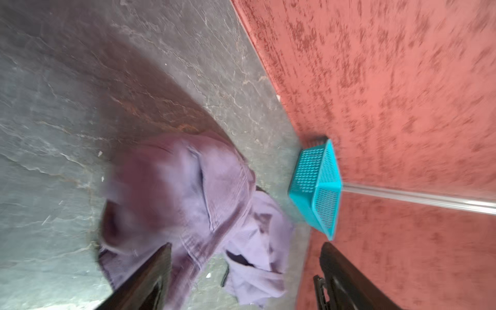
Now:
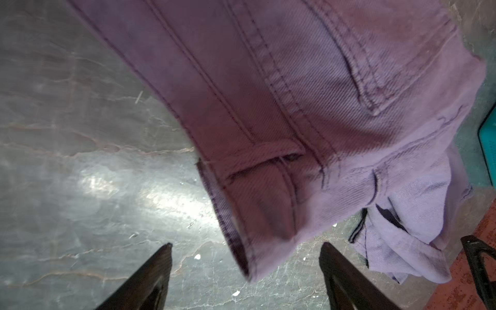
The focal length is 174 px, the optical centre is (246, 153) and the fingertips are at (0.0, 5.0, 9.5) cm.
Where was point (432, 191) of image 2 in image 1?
[253, 237]
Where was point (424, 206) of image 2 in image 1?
[253, 247]
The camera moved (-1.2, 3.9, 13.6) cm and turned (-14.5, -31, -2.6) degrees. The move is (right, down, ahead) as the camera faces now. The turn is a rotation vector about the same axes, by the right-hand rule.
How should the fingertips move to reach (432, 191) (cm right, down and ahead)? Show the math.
Match in image 1: (253, 237)
Lens distortion: small
Corrected for the turn = (253, 237) rotated by (14.5, 31, 2.6) degrees = (351, 199)
Disparity in x = 351 - 432 = -81 px
Pixels from centre = 351 - 246 = 105 px
Depth = (focal length * move right - pixels from centre * move ahead) / disparity = (174 * (-1.2) - 105 * 13.6) / (-81) = (-208.8 - 1428) / (-81) = -1636.8 / (-81) = 20.2 cm
Right of the camera ≈ 21.7 cm
Down from the camera ≈ 4.2 cm
Offset = (right, down, depth) - fingertips = (21.7, 4.2, 20.2) - (0.0, 5.0, 9.5) = (21.7, -0.8, 10.7) cm
Between the fingers? no
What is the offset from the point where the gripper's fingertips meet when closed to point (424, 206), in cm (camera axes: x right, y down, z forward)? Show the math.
Match in image 1: (253, 247)
Lens distortion: small
Corrected for the turn = (253, 247) rotated by (14.5, 31, 2.6) degrees = (350, 209)
Disparity in x = 350 - 424 = -74 px
Pixels from centre = 350 - 246 = 104 px
Depth = (focal length * move right - pixels from centre * move ahead) / disparity = (174 * (-1.2) - 104 * 13.6) / (-74) = (-208.8 - 1414.4) / (-74) = -1623.2 / (-74) = 21.9 cm
Right of the camera ≈ 22.5 cm
Down from the camera ≈ 6.2 cm
Offset = (right, down, depth) - fingertips = (22.5, 6.2, 21.9) - (0.0, 5.0, 9.5) = (22.5, 1.2, 12.4) cm
Between the fingers? no
